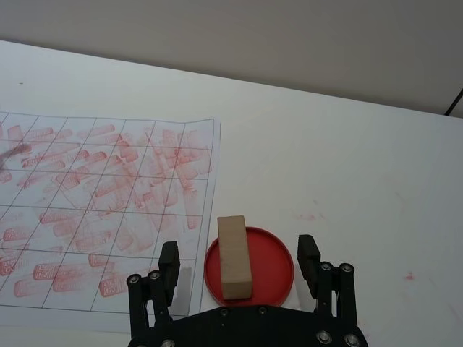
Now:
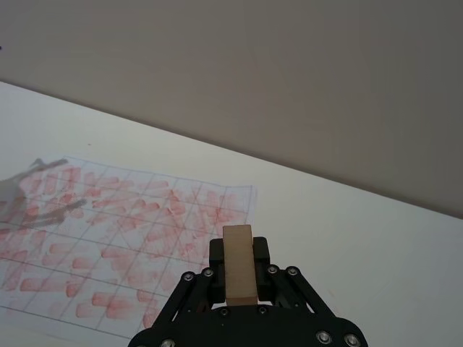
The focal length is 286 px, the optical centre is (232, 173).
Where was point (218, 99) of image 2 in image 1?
[161, 16]
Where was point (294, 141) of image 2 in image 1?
[258, 59]
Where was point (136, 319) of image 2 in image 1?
[91, 288]
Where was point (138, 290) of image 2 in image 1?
[90, 255]
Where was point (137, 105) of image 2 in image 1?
[65, 39]
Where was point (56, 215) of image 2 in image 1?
out of view
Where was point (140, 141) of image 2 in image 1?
[75, 82]
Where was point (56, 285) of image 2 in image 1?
out of view
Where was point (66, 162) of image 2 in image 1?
out of view
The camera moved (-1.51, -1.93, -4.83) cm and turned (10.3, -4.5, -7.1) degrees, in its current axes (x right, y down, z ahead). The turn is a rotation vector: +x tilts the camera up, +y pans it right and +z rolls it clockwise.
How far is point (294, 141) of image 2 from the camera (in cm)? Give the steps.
Match in image 1: (258, 59)
Lens distortion: small
With the camera's turn undone = (258, 59) rotated by (-10.3, 4.5, 7.1) degrees = (289, 119)
Parallax in y = 119 - 141 = -22 px
Pixels from centre = 119 - 173 = -54 px
Depth = (focal length × move down - pixels from centre × move ahead) / parallax = (286 × (-1.93) - (-54) × (-4.83)) / (-22) = (-551.98 - 260.82) / (-22) = -812.8 / (-22) = 36.9 cm
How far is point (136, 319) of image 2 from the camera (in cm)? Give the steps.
Match in image 1: (91, 288)
Lens distortion: small
With the camera's turn undone = (91, 288) rotated by (-10.3, 4.5, 7.1) degrees = (90, 328)
Parallax in x = 90 - 136 = -46 px
Pixels from centre = 90 - 232 = -142 px
Depth = (focal length × move right - pixels from centre × move ahead) / parallax = (286 × (-1.51) - (-142) × (-4.83)) / (-46) = (-431.86 - 685.86) / (-46) = -1117.72 / (-46) = 24.3 cm
